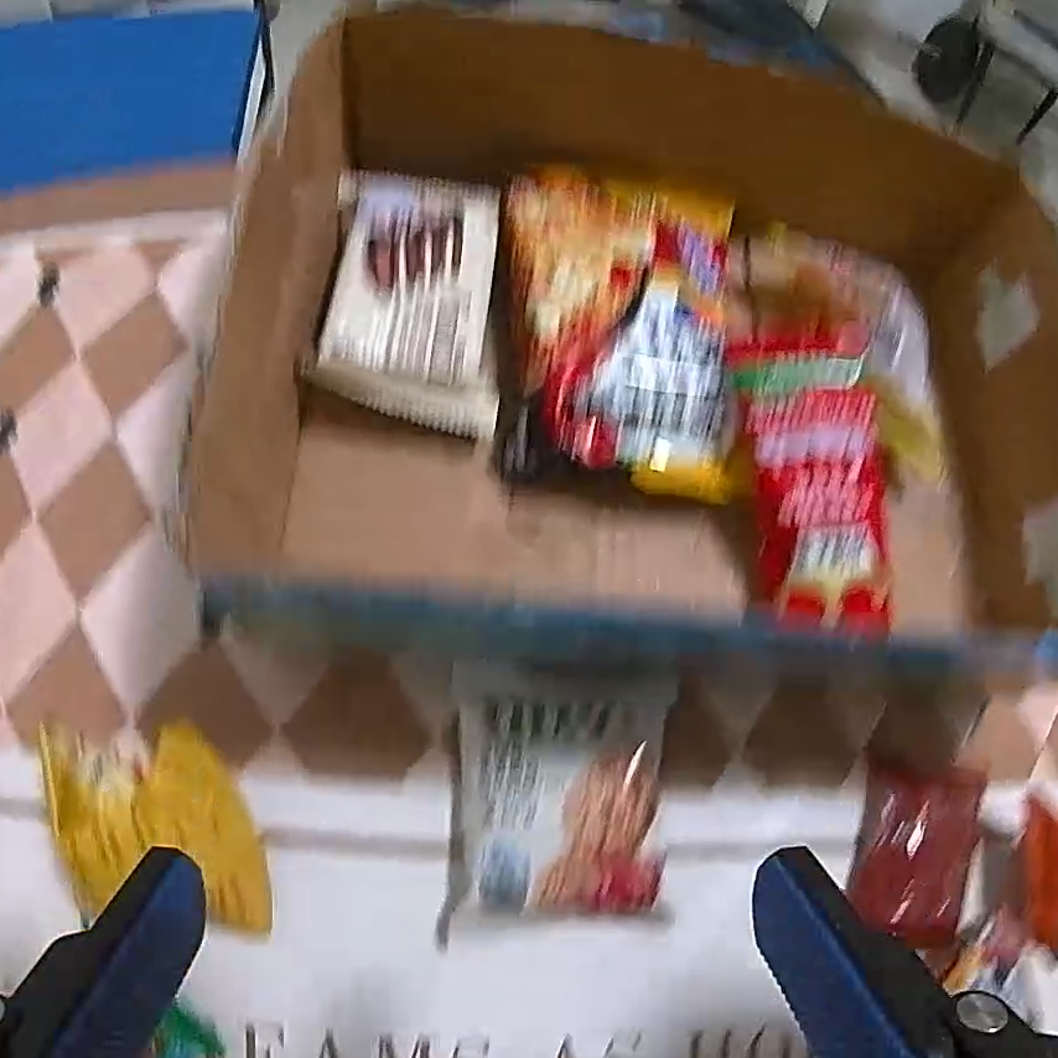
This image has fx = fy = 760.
What is the depth value of the box in metres?
Answer: approx. 0.274 meters
I'd like to know the width of the cookie packet @ [563, 792]. (Unit: metres)
Answer: approx. 0.070 meters
Measure the cookie packet @ [563, 792] to the box @ [328, 518], straight line. (Unit: metres)
Answer: approx. 0.130 meters
Say the depth of the cookie packet @ [563, 792]. (Unit: metres)
Answer: approx. 0.261 meters
